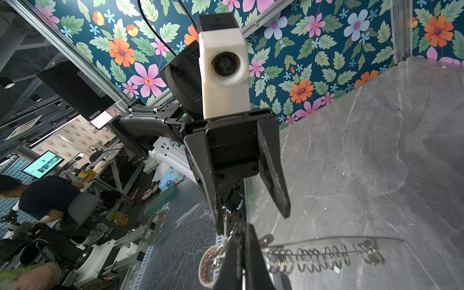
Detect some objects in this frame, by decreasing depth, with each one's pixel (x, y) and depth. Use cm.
1. gray office chair: [83, 207]; 206.0 cm
2. black flat panel: [63, 78]; 64.8 cm

